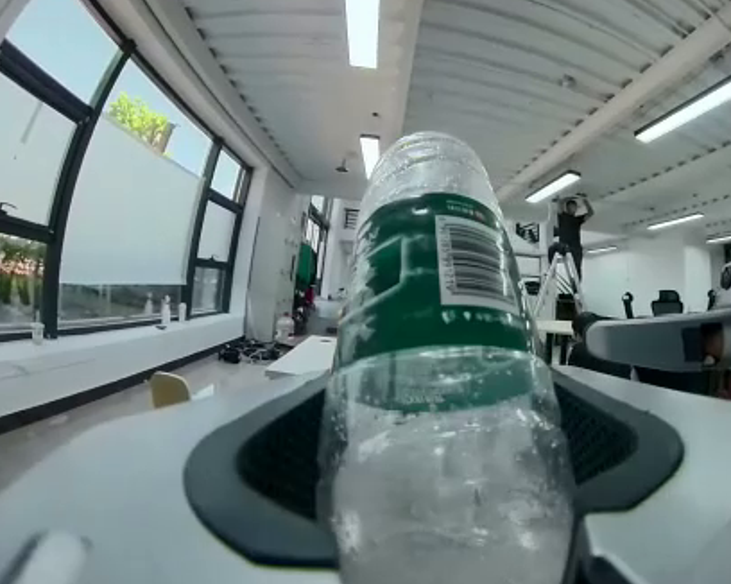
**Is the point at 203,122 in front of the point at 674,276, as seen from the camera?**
yes

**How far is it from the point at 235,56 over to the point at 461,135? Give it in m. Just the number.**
2.48

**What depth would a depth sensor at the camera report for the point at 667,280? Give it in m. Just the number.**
3.27

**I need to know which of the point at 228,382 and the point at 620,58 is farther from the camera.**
point at 228,382

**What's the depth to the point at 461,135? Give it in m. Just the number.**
2.61

